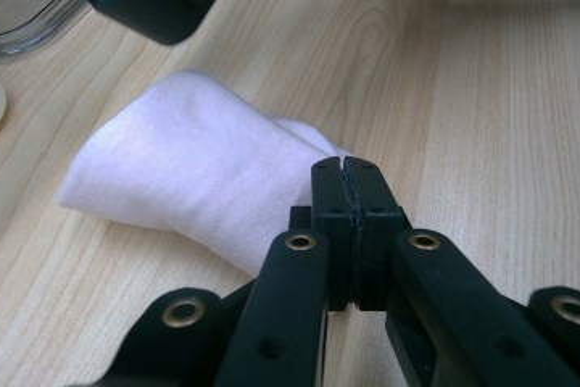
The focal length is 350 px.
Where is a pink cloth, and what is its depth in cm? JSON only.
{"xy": [192, 166], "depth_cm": 10.2}
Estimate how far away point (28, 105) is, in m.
0.160
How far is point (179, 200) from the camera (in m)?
0.101
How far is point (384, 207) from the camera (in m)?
0.078
